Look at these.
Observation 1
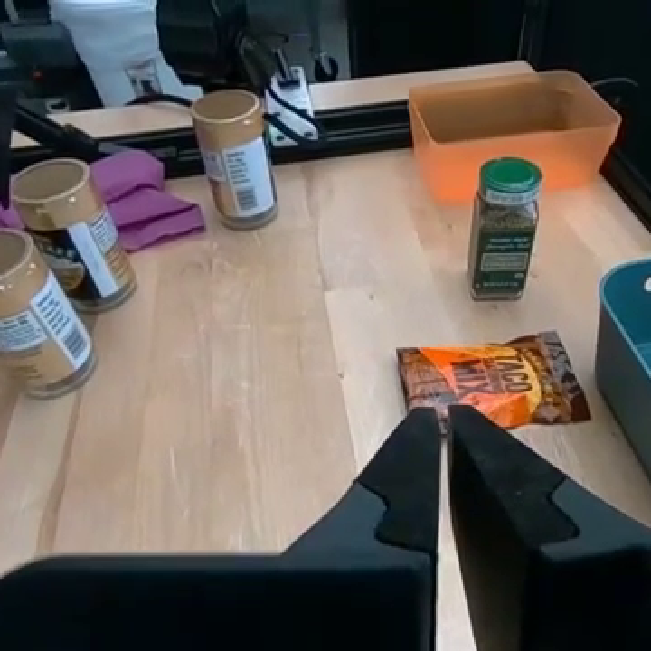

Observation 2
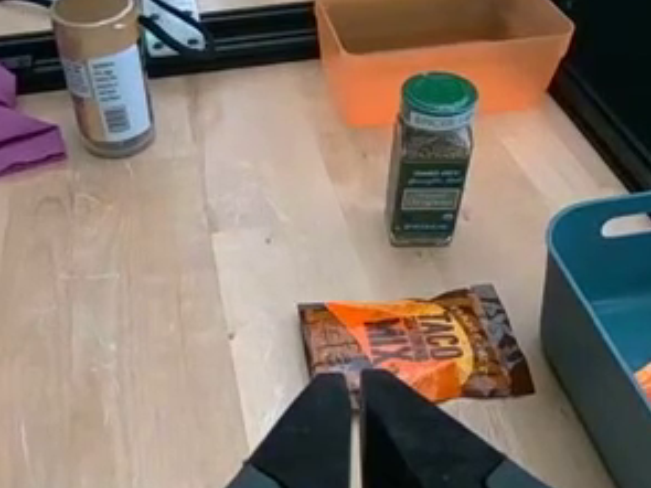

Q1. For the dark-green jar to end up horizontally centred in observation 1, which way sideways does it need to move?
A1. left

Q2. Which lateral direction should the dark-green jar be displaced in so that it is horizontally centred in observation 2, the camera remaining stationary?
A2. left

